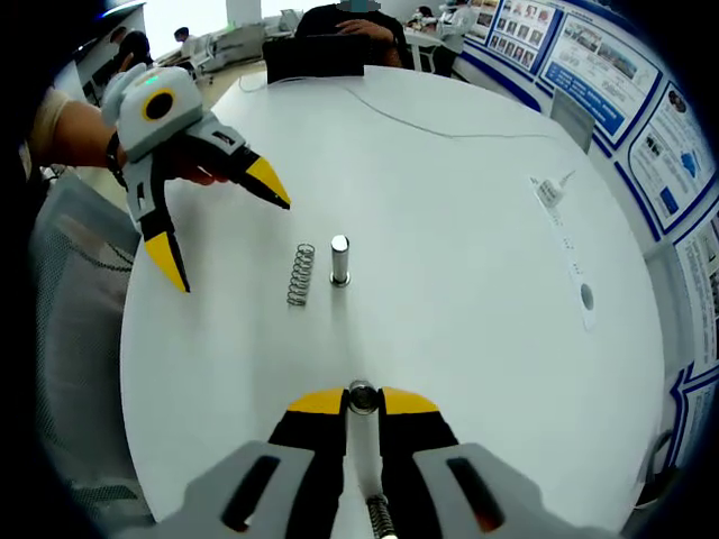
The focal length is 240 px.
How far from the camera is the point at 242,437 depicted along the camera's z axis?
0.139m

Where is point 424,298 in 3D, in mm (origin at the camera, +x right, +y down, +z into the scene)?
(53, 18, 202)

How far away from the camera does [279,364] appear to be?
16.8 centimetres

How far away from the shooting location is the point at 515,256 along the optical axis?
23.3 centimetres

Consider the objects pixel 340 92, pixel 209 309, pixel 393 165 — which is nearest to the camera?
pixel 209 309

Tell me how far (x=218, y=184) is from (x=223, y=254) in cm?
10.5

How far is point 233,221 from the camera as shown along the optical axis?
0.704 feet

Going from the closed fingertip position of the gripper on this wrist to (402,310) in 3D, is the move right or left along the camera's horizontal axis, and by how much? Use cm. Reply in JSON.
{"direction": "right", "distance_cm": 2.9}

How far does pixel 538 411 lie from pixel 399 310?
0.618ft

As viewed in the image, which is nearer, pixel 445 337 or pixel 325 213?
pixel 445 337

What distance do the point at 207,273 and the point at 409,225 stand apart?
0.204 meters

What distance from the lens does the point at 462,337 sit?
7.51 inches

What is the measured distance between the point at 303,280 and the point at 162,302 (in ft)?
0.502

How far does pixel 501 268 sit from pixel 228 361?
0.276m

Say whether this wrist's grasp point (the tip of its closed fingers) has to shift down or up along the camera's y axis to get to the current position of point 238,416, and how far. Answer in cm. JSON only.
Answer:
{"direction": "down", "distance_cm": 4.8}

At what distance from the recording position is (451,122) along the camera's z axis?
0.342 m

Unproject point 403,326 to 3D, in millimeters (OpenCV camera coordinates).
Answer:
(33, 40, 190)

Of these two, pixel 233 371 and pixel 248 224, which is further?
pixel 248 224

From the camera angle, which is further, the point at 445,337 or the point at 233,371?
the point at 445,337

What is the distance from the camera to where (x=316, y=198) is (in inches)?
9.24

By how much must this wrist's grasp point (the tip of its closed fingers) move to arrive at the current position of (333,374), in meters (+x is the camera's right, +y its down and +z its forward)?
(-0.027, 0.012, 0.044)

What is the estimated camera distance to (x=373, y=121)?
310mm

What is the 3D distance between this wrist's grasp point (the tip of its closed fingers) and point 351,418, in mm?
56

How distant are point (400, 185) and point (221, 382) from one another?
0.266 meters

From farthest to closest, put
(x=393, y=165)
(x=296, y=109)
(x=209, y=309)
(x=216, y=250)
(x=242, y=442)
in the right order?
(x=296, y=109), (x=393, y=165), (x=216, y=250), (x=209, y=309), (x=242, y=442)

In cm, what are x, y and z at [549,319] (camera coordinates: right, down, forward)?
(21.3, 4.8, 20.6)

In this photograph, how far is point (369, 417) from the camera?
158mm
